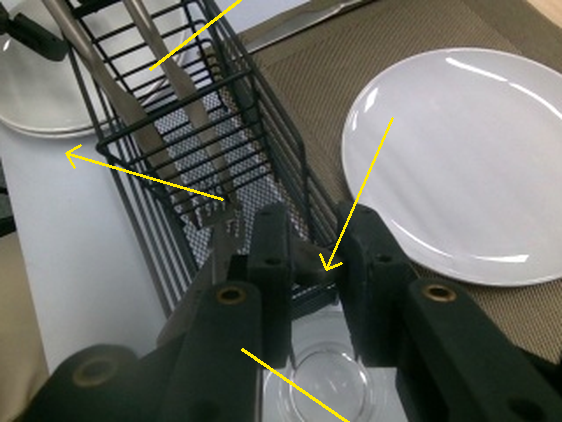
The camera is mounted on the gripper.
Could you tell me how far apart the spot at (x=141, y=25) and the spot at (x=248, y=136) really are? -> Estimated: 11.8 centimeters.
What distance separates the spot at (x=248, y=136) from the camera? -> 31.0 centimeters, roughly.
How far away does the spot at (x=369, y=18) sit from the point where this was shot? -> Estimated at 37.0 centimeters.
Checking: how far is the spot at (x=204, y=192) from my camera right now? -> I'd say 25.9 centimeters.
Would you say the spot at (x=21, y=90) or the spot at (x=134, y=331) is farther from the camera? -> I'd go with the spot at (x=21, y=90).
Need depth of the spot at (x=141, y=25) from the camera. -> I'd estimate 21.5 centimeters.
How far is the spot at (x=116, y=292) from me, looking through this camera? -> The depth is 28.2 centimeters.
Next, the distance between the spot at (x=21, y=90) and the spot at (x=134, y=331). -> It's about 25.7 centimeters.
